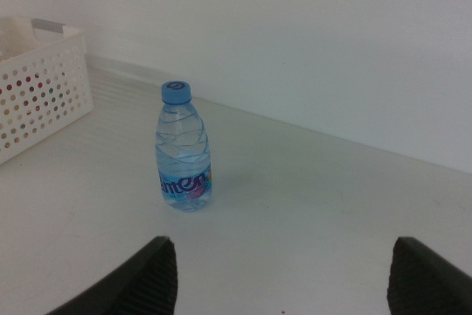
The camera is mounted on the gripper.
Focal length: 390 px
### which is narrower irl: the blue cap at x=176, y=90 or the bottle?
blue cap

### In the image, is the bottle up or down from the blue cap at x=176, y=90?
down

